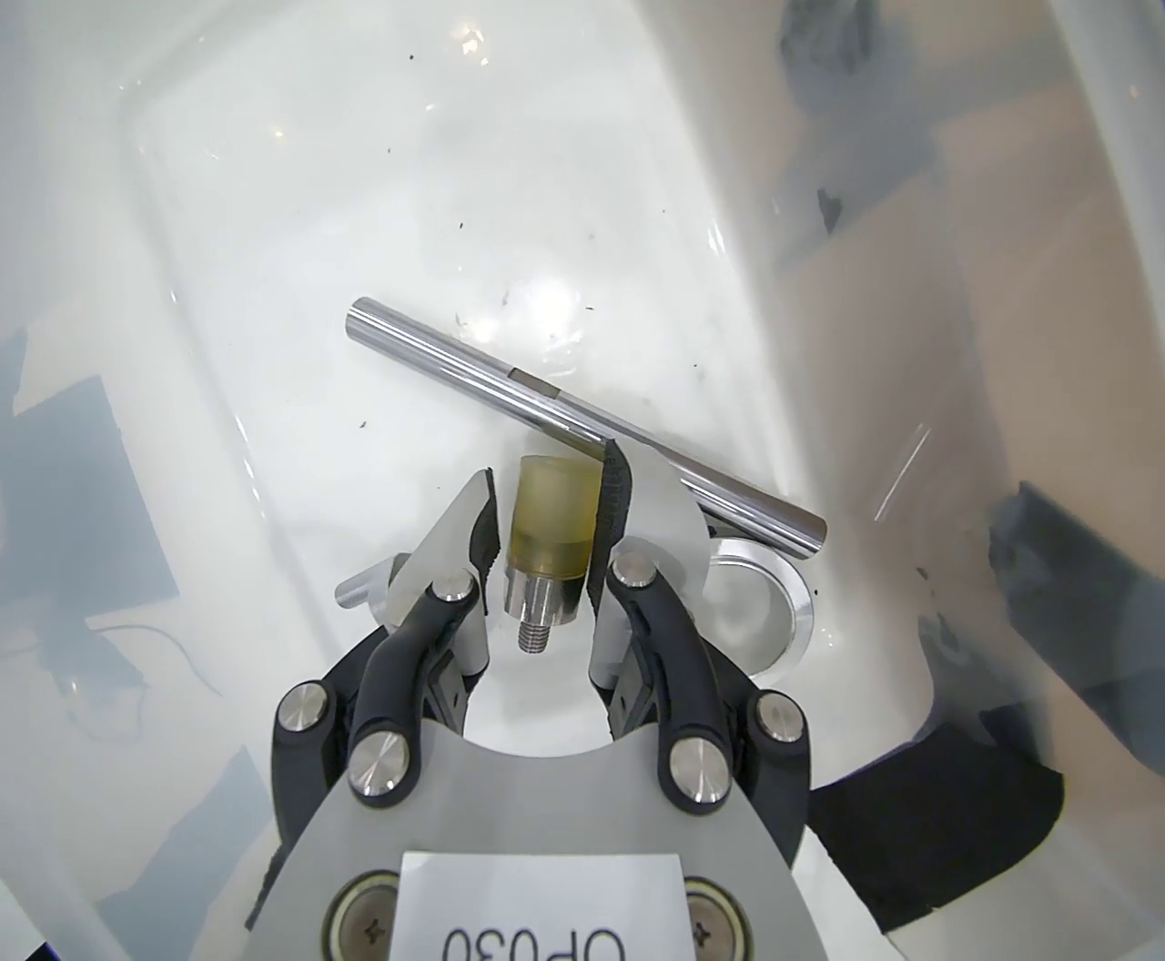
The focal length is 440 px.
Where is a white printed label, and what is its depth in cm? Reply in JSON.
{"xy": [546, 905], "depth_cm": 4.8}
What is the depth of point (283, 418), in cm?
15.5
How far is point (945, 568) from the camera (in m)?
0.134
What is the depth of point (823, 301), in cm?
12.7
